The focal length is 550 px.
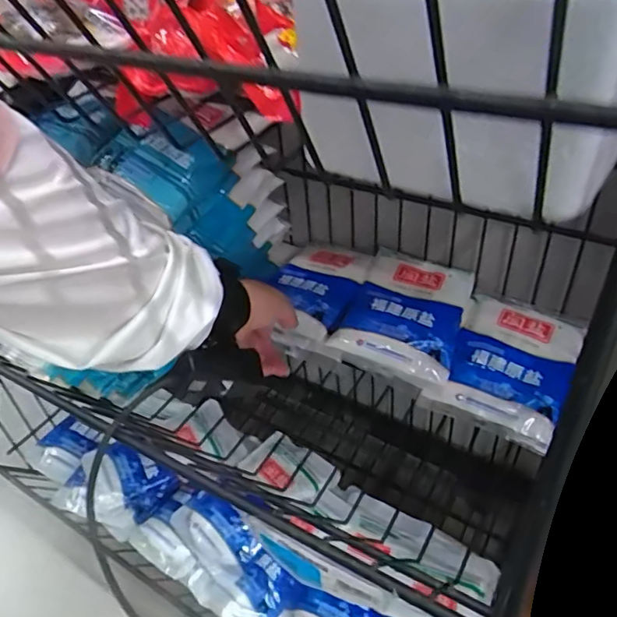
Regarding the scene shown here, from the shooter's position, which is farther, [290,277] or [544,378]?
[290,277]

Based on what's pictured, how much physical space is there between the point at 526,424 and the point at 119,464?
1.457 feet

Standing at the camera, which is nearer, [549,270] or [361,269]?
[549,270]

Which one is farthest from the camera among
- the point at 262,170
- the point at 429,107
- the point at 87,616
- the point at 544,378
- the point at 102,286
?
the point at 87,616

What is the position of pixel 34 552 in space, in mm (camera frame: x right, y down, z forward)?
(-401, 358, 800)

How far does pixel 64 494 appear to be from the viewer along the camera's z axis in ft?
2.17

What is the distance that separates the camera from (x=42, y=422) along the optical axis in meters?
0.73

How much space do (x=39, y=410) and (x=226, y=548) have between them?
32.9 centimetres

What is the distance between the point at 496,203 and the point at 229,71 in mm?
112

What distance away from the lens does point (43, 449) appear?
0.70m

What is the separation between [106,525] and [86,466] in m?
0.08

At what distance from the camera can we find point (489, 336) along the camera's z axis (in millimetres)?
533

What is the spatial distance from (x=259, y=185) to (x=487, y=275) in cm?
26.0

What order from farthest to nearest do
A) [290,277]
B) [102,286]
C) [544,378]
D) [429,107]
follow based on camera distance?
[290,277], [544,378], [102,286], [429,107]

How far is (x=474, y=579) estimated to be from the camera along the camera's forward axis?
530 millimetres

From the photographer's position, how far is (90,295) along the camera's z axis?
0.997 feet

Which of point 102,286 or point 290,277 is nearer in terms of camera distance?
point 102,286

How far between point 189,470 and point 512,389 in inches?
12.10

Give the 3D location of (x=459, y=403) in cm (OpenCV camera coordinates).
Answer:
(13.7, 8.6, 49.5)

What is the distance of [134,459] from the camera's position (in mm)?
640

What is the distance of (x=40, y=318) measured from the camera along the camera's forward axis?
0.31 metres

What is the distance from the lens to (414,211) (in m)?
0.59

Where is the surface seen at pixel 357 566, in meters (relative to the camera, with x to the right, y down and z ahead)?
(0.024, 0.129, 0.274)
